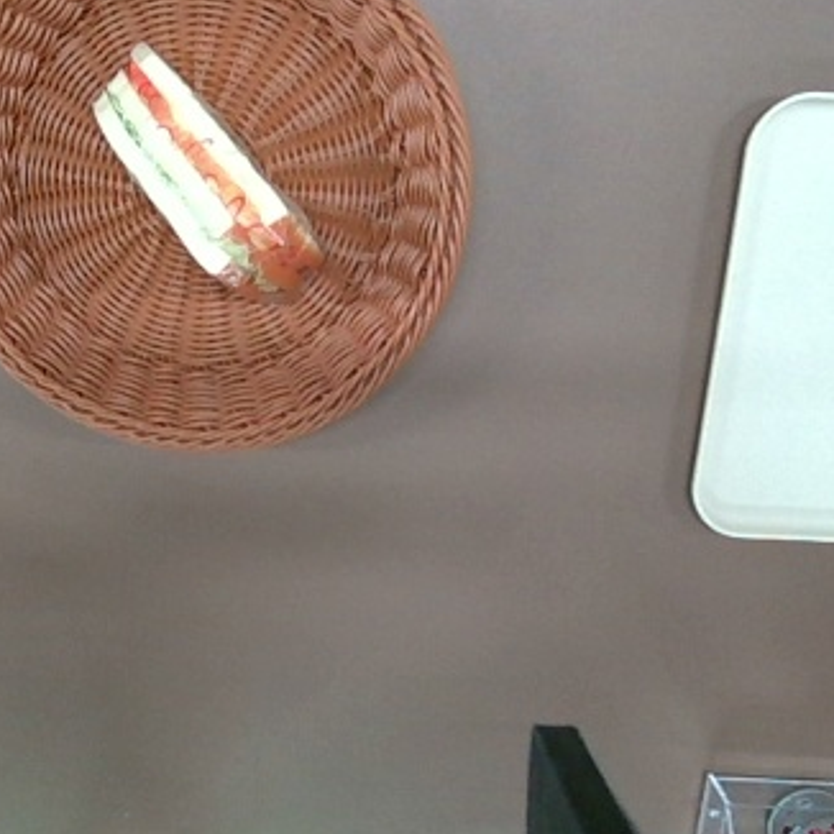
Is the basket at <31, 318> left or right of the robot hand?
Left.
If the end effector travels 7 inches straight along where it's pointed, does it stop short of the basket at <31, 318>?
Yes.
